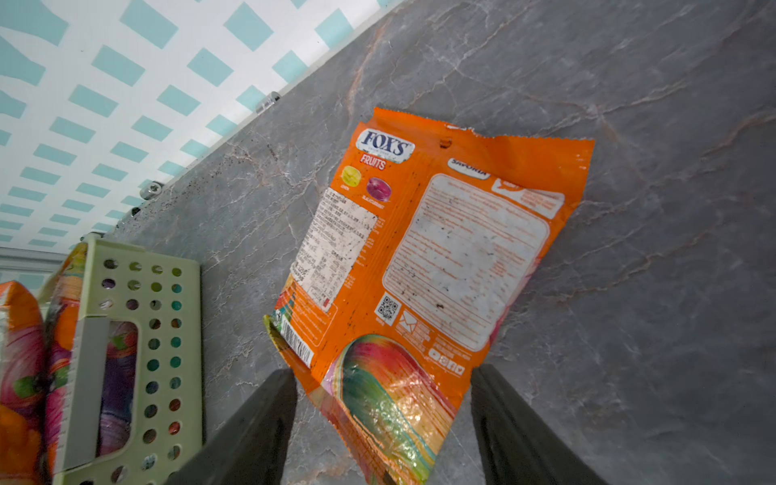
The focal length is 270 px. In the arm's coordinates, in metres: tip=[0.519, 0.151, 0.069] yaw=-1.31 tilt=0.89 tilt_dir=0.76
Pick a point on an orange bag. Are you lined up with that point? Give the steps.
Orange bag: at (445, 207)
Spot straight below the gripper: (423, 374)
Gap right in the image ≈ 0.015 m
Gap up in the image ≈ 0.073 m
Image right, in the arm's axes = (cos(yaw), sin(yaw)) = (cos(-1.31), sin(-1.31)) = (0.258, -0.966)
Image up, in the arm's axes = (-sin(yaw), cos(yaw)) = (0.966, 0.258)
Move = gap right × image right + gap up × image up = 0.015 × (0.258, -0.966) + 0.073 × (0.966, 0.258) = (0.074, 0.004) m
Target = tip + move = (0.519, 0.151) + (0.074, 0.004) = (0.593, 0.155) m
Distance to move = √(0.074² + 0.004²) = 0.074 m
Lined up (within 0.02 m)? 0.074 ≥ 0.02, so no
